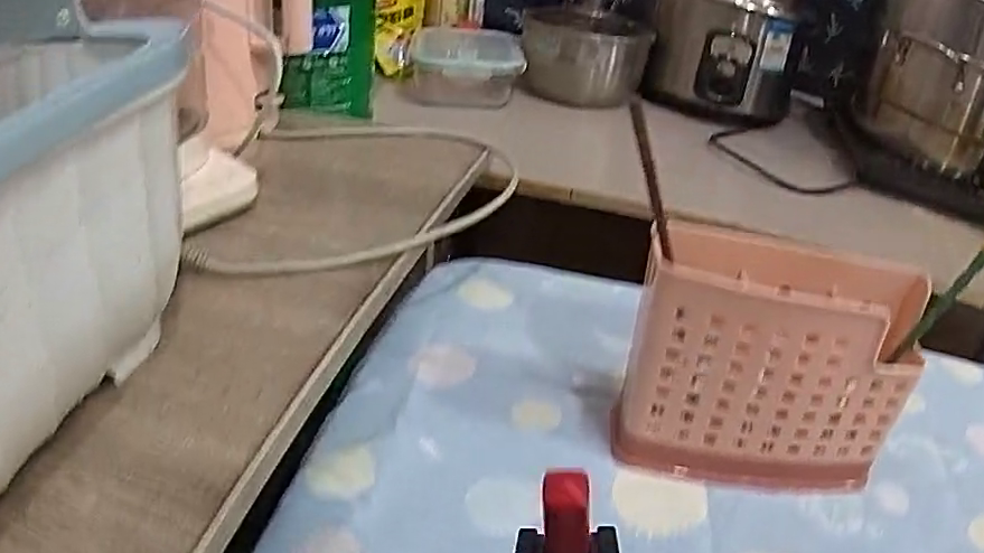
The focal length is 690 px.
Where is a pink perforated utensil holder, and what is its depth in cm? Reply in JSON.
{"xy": [760, 376], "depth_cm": 39.5}
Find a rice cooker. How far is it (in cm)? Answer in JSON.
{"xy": [729, 2], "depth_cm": 81.0}
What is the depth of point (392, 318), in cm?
54.2
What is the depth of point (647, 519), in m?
0.413
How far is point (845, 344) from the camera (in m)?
0.378
